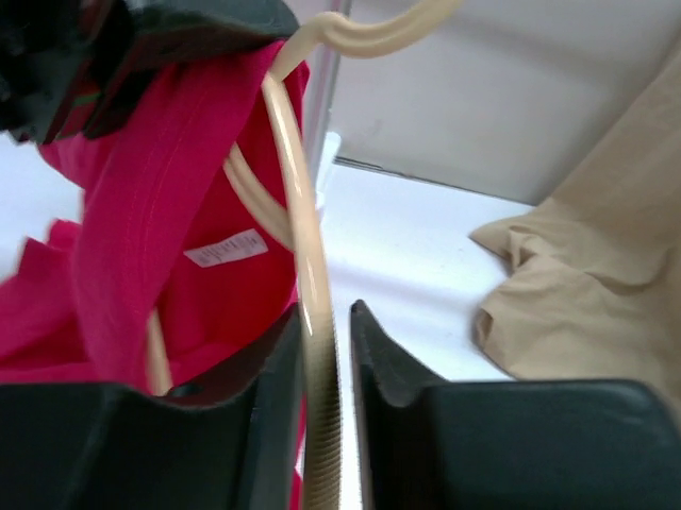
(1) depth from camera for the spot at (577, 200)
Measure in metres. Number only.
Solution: 0.606
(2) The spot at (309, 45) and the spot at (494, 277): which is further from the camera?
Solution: spot at (494, 277)
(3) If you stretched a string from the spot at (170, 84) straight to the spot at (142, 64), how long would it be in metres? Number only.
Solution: 0.039
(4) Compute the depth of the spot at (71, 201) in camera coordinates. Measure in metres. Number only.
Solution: 0.495
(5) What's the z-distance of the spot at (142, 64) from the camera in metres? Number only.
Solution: 0.106
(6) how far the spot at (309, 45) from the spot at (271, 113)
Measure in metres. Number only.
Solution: 0.028
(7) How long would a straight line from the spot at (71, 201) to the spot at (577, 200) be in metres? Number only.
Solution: 0.672
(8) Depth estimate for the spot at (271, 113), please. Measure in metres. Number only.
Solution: 0.152
